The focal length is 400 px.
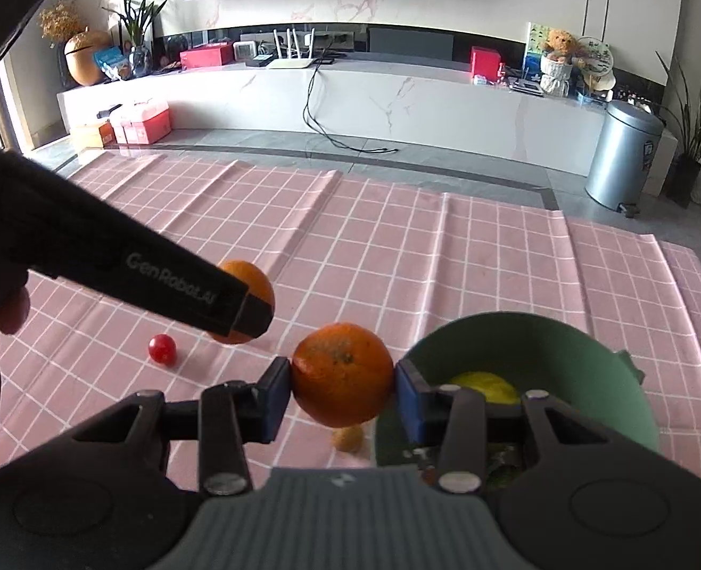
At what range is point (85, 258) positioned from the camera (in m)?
0.075

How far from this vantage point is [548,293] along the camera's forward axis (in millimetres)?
409

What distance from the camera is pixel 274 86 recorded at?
5.276 feet

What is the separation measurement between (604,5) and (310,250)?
1800mm

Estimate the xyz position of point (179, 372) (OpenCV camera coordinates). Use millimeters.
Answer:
(-154, 80, 332)

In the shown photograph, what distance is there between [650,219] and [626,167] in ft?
0.934

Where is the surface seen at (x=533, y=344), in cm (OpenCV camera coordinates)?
(14.0, 4.6, 28.1)

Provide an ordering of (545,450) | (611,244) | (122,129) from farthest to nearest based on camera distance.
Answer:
(122,129) > (611,244) > (545,450)

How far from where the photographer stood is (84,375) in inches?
12.61

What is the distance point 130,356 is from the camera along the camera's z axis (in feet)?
1.121

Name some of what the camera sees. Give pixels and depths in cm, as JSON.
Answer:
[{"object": "small brownish fruit", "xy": [348, 439], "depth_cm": 27.3}, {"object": "cherry tomato", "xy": [162, 349], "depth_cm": 32.8}]

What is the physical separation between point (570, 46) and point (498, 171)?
687 mm

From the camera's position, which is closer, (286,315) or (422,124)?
(286,315)

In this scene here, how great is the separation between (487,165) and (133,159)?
1.336m

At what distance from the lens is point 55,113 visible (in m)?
2.012

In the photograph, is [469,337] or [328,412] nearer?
[328,412]

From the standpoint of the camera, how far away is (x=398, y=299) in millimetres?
402

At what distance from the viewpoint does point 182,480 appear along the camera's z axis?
25.9 centimetres
